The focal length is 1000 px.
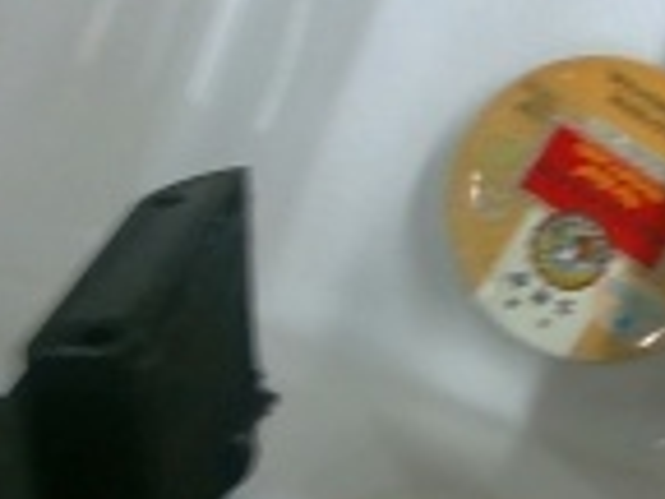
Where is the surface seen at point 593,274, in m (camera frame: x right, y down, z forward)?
(0.063, 0.006, 0.235)

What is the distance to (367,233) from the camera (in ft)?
0.864

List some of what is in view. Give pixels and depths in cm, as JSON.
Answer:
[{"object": "round orange-and-red lidded container", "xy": [598, 214], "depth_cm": 23.5}]

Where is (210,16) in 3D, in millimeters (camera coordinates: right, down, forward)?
(-32, -63, 273)

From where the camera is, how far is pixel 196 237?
0.297ft

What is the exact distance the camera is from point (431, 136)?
0.261 meters

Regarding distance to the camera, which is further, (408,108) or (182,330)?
(408,108)

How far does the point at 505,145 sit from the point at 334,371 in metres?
0.073

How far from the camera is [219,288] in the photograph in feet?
0.304

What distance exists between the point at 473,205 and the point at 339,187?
1.62 inches

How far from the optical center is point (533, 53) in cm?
25.7

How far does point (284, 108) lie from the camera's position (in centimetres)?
26.9

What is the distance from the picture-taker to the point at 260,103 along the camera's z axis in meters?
0.270

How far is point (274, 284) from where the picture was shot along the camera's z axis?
10.52 inches

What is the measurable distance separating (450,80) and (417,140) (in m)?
0.018

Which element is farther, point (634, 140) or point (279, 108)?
point (279, 108)

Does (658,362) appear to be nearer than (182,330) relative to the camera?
No

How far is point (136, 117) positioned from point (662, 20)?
13.9cm
